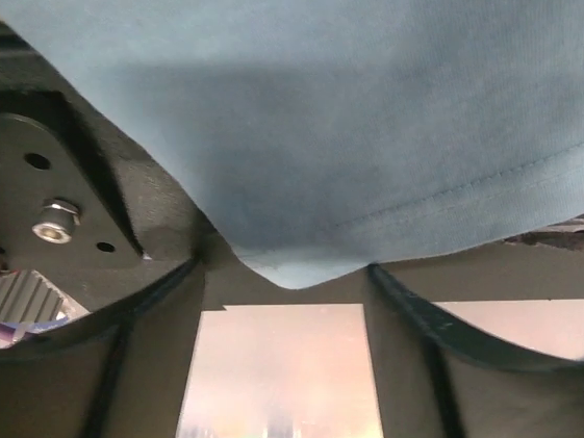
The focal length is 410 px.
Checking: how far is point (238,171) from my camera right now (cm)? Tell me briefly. The scene depth at point (238,171) is 11.7 centimetres.
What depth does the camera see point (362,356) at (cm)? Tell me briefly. In camera coordinates, point (362,356) has a depth of 23.2 centimetres.
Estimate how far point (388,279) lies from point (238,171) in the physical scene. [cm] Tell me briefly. The distance separating point (238,171) and point (388,279) is roughly 5.4 centimetres.
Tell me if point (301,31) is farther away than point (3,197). No
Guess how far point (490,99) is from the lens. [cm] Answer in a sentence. Seen from the camera, point (490,99) lies at a depth of 9.4 centimetres.
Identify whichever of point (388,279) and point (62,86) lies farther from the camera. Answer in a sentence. Out of point (388,279) and point (62,86), the one further from the camera is point (388,279).
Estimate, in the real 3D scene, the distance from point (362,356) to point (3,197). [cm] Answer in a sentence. Measured point to point, point (362,356) and point (3,197) are 18.8 centimetres apart.
